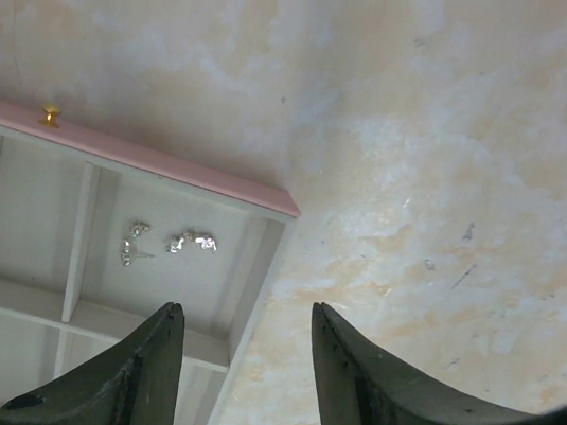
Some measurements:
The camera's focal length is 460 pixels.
How much farther forward along the gripper's pointing direction is the pale tray near (257, 278) than the fingertips?
A. 10.0 in
B. 2.0 in
C. 5.9 in
D. 3.5 in

B

Which way must you shift to be aligned with the gold stud near (48, 113): left or right?
A. right
B. left

B

Forward gap along the gripper's pointing direction between gripper tips and the gold stud near (48, 113)?
A. 3.2 in
B. 0.7 in
C. 1.9 in
D. 1.2 in

A

